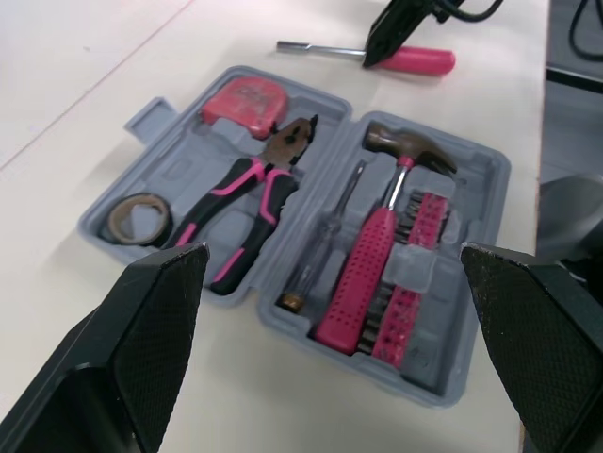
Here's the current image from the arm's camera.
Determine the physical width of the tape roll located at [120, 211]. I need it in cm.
approximately 4.2 cm

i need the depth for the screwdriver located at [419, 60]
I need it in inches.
approximately 13.8 in

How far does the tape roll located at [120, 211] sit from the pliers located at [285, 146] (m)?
approximately 0.125 m

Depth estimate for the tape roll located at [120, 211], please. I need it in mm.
approximately 245 mm

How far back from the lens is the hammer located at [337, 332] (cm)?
approximately 20.5 cm

